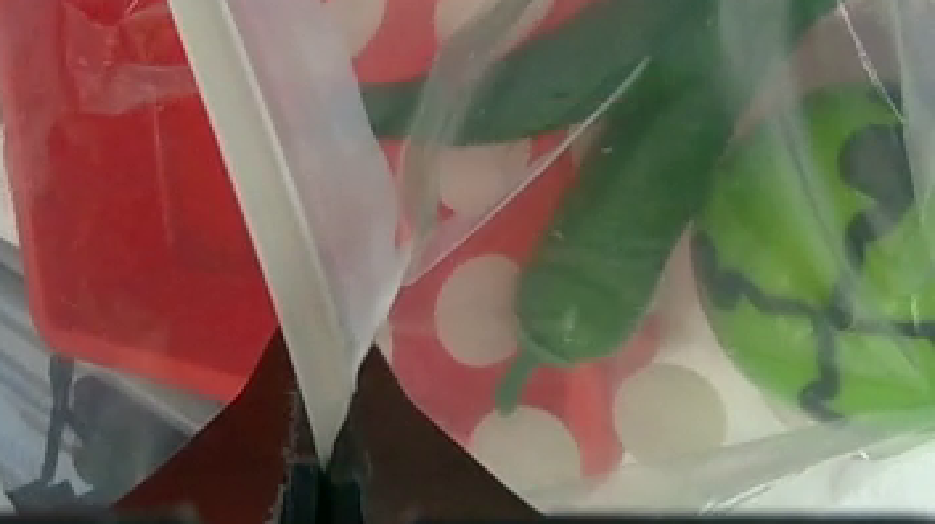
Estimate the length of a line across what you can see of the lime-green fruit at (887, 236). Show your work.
Actual span ≈ 9.2 cm
Edges: (883, 415), (891, 101)
Span in the image = sqrt((891 - 883)^2 + (415 - 101)^2) = 314 px
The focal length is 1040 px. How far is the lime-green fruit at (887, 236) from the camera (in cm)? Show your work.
Distance from the camera = focal length * actual span / span in the image = 1040 * 9.2 / 314 = 30.5 cm
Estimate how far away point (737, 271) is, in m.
0.303
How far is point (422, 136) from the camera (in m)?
0.304
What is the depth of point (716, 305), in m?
0.310
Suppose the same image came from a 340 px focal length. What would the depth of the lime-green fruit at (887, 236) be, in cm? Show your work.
Distance from the camera = focal length * actual span / span in the image = 340 * 9.2 / 314 = 10.0 cm
